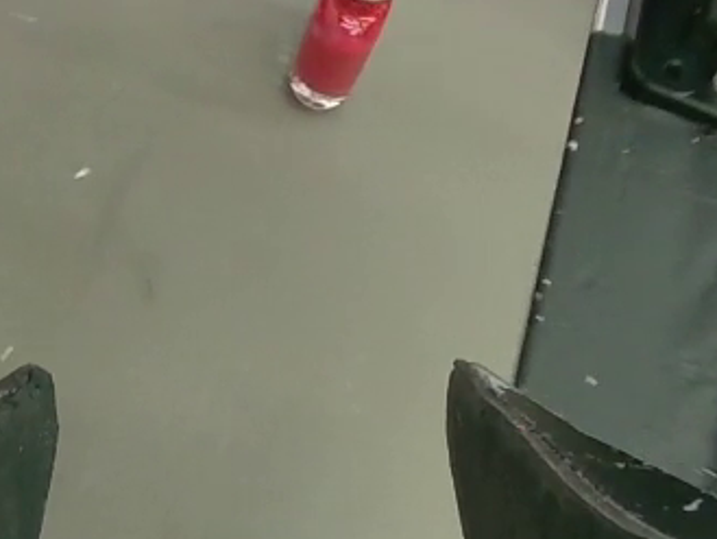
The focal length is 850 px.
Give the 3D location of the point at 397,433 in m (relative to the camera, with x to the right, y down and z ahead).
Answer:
(0.010, 0.044, 0.230)

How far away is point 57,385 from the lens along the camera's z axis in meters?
0.208

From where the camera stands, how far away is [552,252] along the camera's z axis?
0.265 meters

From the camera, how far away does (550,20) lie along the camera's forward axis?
0.993 feet

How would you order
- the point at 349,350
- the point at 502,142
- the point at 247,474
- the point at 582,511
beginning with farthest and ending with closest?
the point at 502,142 > the point at 349,350 > the point at 247,474 > the point at 582,511

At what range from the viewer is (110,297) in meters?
0.220

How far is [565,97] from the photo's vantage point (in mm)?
291

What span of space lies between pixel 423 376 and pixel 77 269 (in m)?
0.099

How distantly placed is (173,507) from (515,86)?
6.81 inches

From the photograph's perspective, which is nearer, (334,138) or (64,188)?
(64,188)

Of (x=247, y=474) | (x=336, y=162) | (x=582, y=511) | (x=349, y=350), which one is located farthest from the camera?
(x=336, y=162)

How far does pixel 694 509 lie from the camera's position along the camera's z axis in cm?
8.8

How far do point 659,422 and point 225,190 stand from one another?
13.8 cm

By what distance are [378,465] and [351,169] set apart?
0.087m

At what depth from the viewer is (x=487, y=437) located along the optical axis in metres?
0.122

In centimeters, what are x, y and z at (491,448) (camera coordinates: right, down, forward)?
(1.8, 2.4, 11.9)

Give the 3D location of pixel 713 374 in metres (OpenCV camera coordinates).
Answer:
(0.102, 0.030, 0.262)

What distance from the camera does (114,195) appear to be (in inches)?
9.11

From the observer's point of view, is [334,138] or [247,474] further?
[334,138]

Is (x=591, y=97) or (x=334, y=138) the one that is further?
(x=591, y=97)

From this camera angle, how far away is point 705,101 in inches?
11.58

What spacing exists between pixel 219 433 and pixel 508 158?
0.418 ft

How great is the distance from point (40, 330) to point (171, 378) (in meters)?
0.036
